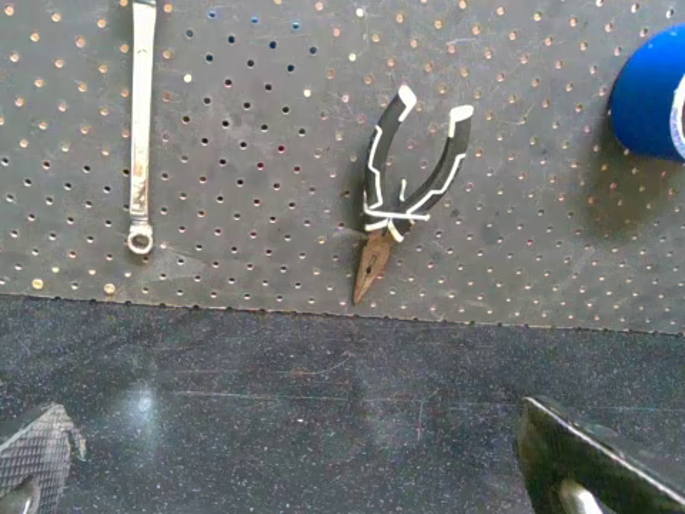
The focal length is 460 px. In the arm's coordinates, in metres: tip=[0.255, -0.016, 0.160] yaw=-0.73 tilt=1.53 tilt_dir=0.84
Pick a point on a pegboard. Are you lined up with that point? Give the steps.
Pegboard: pixel (581, 234)
Spot straight below the gripper: below the image
Offset right in the image ≈ 0.231 m
Offset up in the image ≈ 0.278 m
Image right, in the arm's axes = (cos(yaw), sin(yaw)) = (cos(-0.73), sin(-0.73)) = (0.745, -0.667)
Image up, in the arm's axes = (-sin(yaw), cos(yaw)) = (0.667, 0.745)
Move = offset right × image right + offset up × image up = 0.231 × (0.745, -0.667) + 0.278 × (0.667, 0.745) = (0.358, 0.053) m
Target = tip + move = (0.255, -0.016) + (0.358, 0.053) = (0.613, 0.037) m
Distance to move = √(0.358² + 0.053²) = 0.362 m
Lined up (within 0.02 m)? 0.362 ≥ 0.02, so no
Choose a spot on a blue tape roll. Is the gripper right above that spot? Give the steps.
Blue tape roll: pixel (660, 70)
Spot straight below the gripper: below the image
Offset right in the image ≈ 0.213 m
Offset up in the image ≈ 0.259 m
Image right, in the arm's axes = (cos(yaw), sin(yaw)) = (cos(-0.73), sin(-0.73)) = (0.745, -0.667)
Image up, in the arm's axes = (-sin(yaw), cos(yaw)) = (0.667, 0.745)
Move = offset right × image right + offset up × image up = 0.213 × (0.745, -0.667) + 0.259 × (0.667, 0.745) = (0.331, 0.051) m
Target = tip + move = (0.255, -0.016) + (0.331, 0.051) = (0.586, 0.035) m
Distance to move = √(0.331² + 0.051²) = 0.335 m
Lined up (within 0.02 m)? 0.335 ≥ 0.02, so no
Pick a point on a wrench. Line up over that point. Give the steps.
Wrench: pixel (140, 172)
Spot straight below the gripper: below the image
Offset right in the image ≈ -0.105 m
Offset up in the image ≈ 0.224 m
Image right, in the arm's axes = (cos(yaw), sin(yaw)) = (cos(-0.73), sin(-0.73)) = (0.745, -0.667)
Image up, in the arm's axes = (-sin(yaw), cos(yaw)) = (0.667, 0.745)
Move = offset right × image right + offset up × image up = -0.105 × (0.745, -0.667) + 0.224 × (0.667, 0.745) = (0.071, 0.237) m
Target = tip + move = (0.255, -0.016) + (0.071, 0.237) = (0.326, 0.221) m
Distance to move = √(0.071² + 0.237²) = 0.247 m
Lined up before the move (within 0.02 m)? 0.247 ≥ 0.02, so no
